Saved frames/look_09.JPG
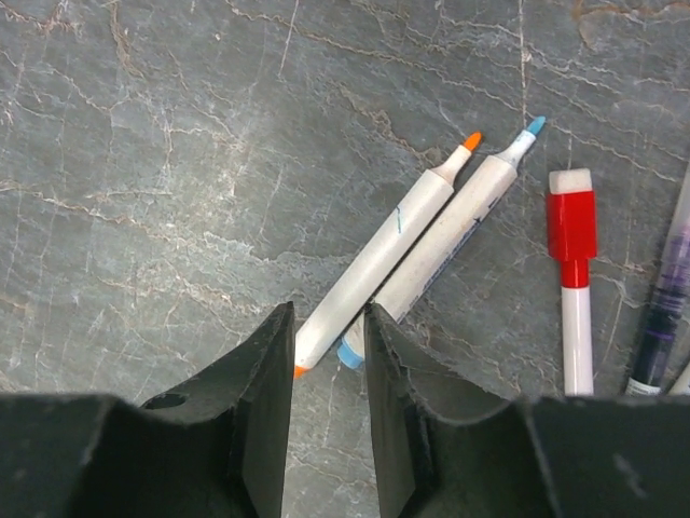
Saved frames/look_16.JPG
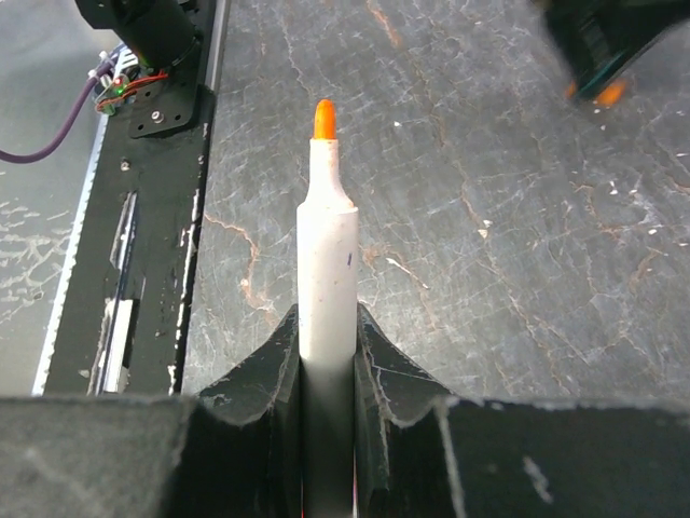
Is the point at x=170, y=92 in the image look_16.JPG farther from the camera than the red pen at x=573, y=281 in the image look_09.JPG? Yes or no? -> Yes
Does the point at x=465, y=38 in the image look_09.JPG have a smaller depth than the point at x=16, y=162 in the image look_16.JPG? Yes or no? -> Yes
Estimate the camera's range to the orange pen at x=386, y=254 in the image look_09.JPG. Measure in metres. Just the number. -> 0.167
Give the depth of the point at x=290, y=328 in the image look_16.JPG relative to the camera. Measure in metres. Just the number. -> 0.116
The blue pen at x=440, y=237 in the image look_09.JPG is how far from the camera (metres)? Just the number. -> 0.165
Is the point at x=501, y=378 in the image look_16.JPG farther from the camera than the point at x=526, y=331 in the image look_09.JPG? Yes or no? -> Yes
